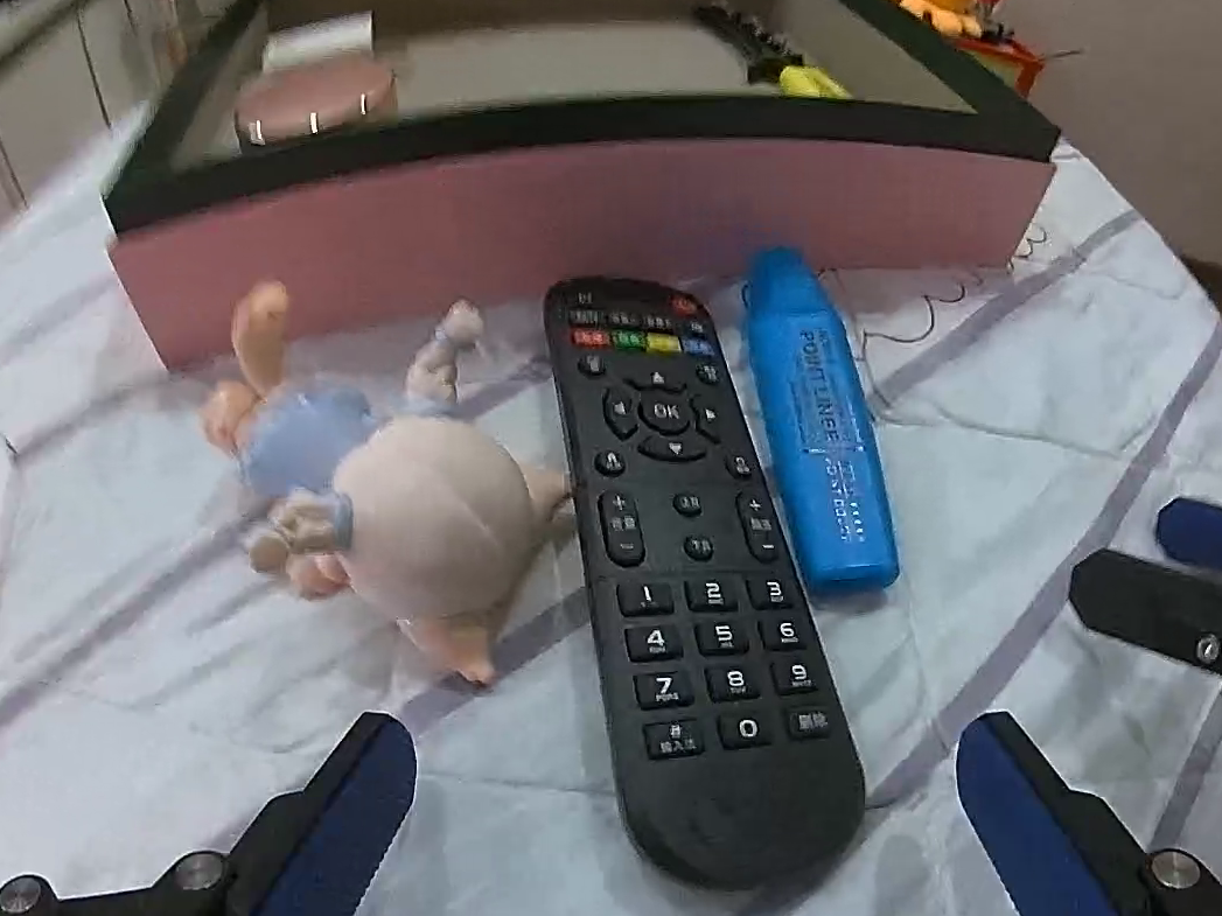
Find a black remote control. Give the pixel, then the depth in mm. (702, 588), 134 millimetres
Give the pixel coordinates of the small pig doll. (391, 480)
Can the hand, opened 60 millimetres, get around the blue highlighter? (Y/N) Y
